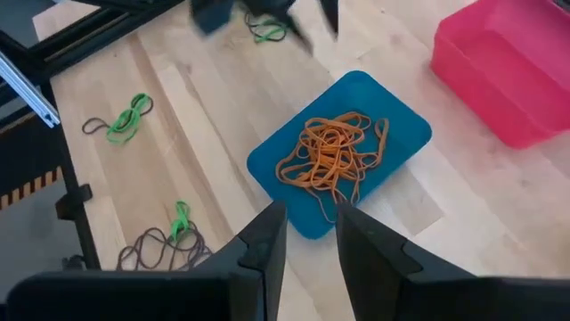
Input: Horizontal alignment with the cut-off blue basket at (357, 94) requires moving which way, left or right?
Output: That's right.
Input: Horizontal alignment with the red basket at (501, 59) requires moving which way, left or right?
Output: That's right.
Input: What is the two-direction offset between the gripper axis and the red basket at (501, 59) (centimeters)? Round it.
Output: The gripper should go 29 centimeters right and 5 centimeters up.
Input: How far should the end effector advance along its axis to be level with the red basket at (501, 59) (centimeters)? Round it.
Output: That'd be 33 centimeters.
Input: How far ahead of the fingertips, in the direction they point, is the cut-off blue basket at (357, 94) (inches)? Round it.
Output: 12 inches or so.
